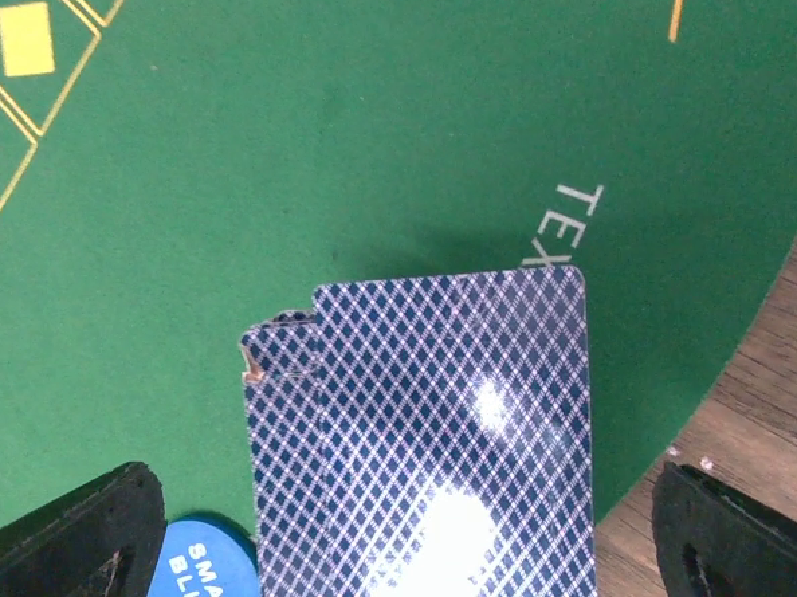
Prompt: To aim straight at the blue-backed card deck @ 419,408, how far up or down in the gripper's own frame should the gripper travel?
Response: 6 millimeters up

Prompt: side-to-side offset of the blue-backed card deck @ 419,408 from fingertips
Response: 2 millimeters right

Prompt: How far must the jaws travel forward to reach the level of the blue-backed card deck @ 419,408?
Response: 19 millimeters

